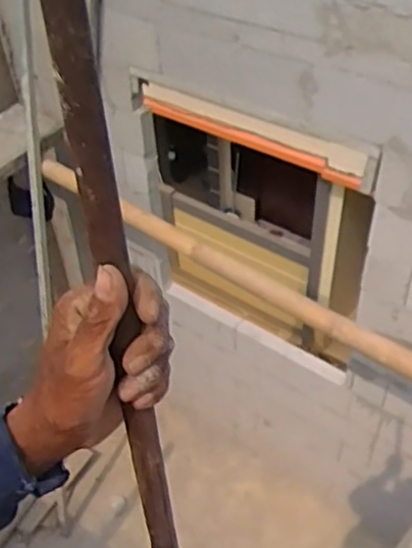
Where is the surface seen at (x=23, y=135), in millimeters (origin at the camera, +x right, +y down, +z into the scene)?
(-734, -556, 2583)

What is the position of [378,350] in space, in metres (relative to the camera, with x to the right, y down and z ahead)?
(0.519, 0.232, 1.976)

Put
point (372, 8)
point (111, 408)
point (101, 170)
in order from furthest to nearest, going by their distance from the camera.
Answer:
point (372, 8)
point (111, 408)
point (101, 170)

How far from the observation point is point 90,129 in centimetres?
33.0

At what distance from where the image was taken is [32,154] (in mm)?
2602

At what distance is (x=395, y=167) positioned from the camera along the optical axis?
2129mm

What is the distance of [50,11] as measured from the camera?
30.3 cm

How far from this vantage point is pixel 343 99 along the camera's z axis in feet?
6.669

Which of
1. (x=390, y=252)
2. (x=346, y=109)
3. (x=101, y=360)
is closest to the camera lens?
(x=101, y=360)

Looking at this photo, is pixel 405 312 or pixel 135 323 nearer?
pixel 135 323

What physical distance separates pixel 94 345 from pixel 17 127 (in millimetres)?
2495

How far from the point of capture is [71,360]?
0.375 meters

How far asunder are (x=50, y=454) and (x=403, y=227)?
80.19 inches

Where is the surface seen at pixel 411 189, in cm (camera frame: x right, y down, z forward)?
(67.1, -27.5, 215.0)

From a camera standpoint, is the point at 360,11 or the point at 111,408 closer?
the point at 111,408

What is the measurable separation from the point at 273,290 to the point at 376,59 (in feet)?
2.715

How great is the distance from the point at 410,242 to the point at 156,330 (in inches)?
79.88

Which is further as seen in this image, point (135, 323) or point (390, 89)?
point (390, 89)

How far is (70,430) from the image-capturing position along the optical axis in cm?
39.7

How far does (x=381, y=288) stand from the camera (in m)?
2.476

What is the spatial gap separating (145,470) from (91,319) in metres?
0.148

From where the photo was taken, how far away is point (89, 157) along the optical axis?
33.9 cm

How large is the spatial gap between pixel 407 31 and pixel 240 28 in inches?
20.76
